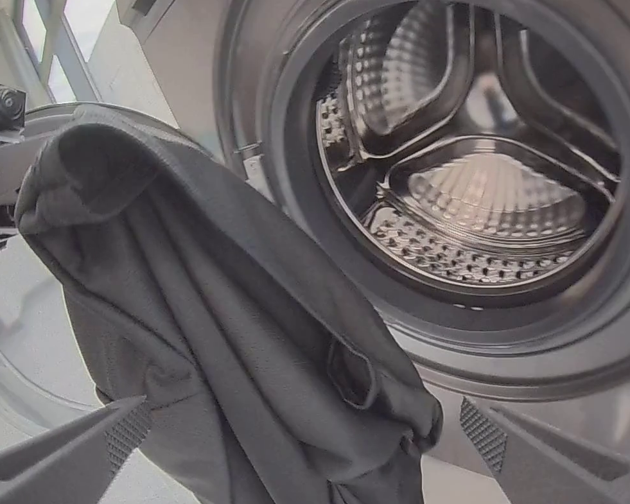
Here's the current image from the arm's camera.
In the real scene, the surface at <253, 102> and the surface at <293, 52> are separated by 7.7 centimetres, point to point.
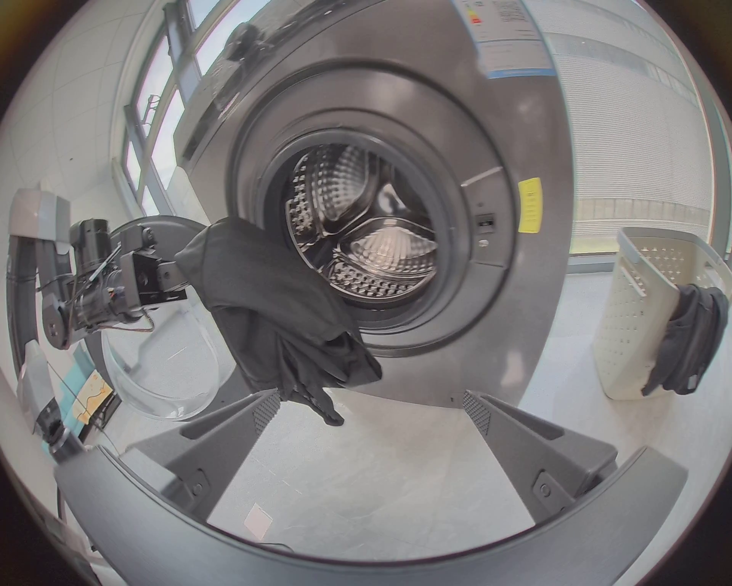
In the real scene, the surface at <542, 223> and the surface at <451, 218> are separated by 9.6 centimetres, point to point.
